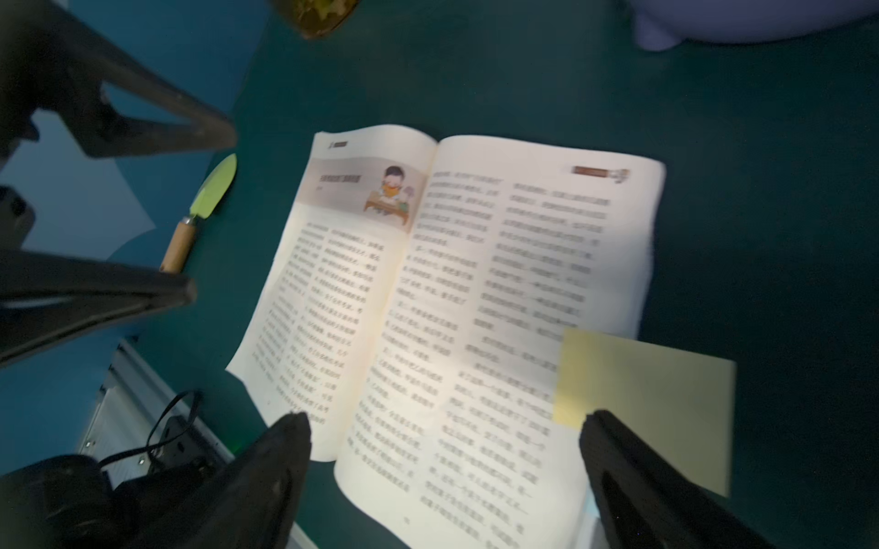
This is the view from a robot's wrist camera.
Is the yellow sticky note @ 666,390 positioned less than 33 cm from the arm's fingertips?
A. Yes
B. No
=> A. Yes
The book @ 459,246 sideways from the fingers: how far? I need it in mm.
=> right by 14 mm
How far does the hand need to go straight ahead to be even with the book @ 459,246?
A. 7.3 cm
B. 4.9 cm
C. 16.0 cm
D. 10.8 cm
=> C. 16.0 cm
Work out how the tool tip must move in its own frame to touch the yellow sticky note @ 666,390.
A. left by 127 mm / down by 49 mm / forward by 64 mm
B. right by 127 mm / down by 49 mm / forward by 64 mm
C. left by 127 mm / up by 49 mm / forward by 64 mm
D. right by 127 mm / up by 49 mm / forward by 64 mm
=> B. right by 127 mm / down by 49 mm / forward by 64 mm
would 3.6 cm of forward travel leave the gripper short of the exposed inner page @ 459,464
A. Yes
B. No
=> A. Yes
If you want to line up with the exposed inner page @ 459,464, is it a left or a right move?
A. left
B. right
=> B. right
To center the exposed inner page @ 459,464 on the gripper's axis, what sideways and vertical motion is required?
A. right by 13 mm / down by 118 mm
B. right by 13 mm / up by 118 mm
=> A. right by 13 mm / down by 118 mm
